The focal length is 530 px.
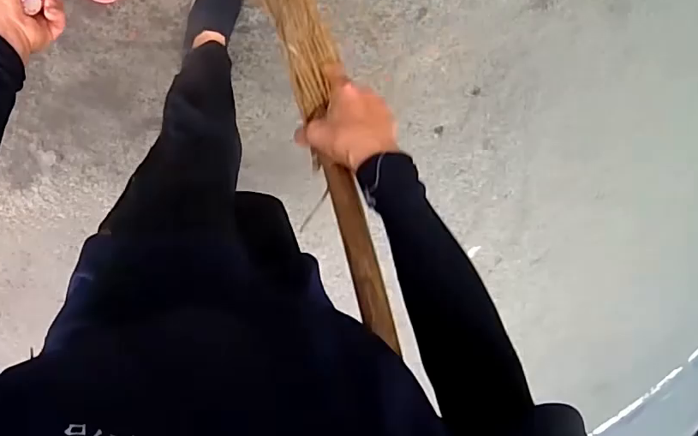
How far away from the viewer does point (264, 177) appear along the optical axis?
1346mm

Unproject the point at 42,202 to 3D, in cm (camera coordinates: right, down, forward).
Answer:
(-81.9, -2.9, 124.6)

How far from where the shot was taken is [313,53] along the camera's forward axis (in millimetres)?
601

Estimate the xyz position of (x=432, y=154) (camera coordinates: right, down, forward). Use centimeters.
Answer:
(23.9, -17.2, 146.9)

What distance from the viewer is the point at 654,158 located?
2046 millimetres

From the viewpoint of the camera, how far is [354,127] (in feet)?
1.650

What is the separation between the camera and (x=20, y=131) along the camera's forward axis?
1114 mm

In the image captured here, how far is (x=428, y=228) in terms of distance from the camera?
477 mm

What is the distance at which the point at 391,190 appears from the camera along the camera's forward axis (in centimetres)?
47.5

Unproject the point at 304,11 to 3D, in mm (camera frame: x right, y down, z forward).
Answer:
(-51, -273, 662)

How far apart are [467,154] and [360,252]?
1.103m

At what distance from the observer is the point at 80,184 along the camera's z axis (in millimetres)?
1231

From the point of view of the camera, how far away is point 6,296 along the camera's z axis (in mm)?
1407
